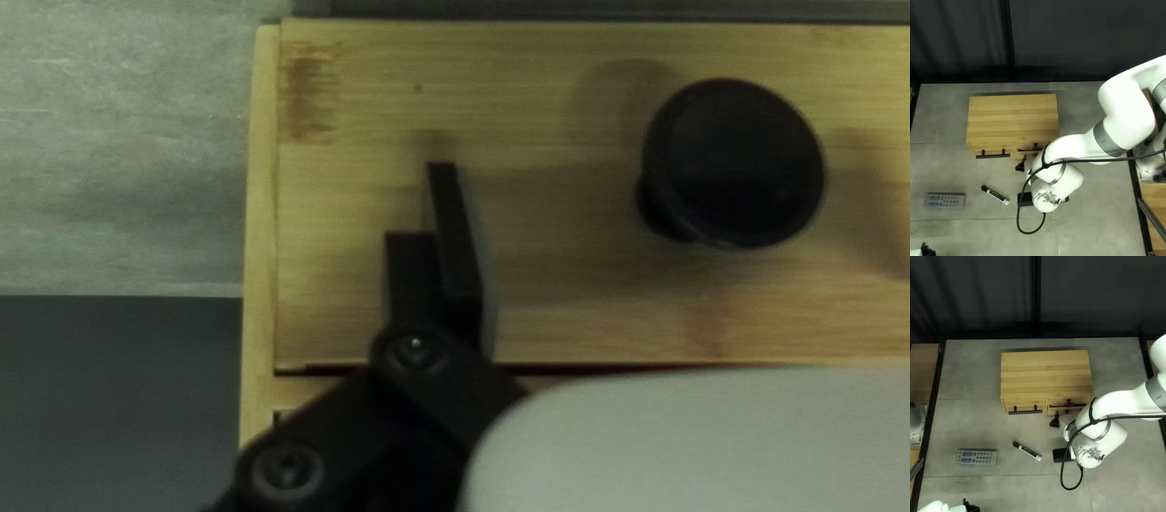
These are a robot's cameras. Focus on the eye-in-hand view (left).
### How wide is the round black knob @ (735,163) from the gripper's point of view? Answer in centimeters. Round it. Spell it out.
three centimetres

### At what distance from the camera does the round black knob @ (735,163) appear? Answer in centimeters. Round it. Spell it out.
sixteen centimetres

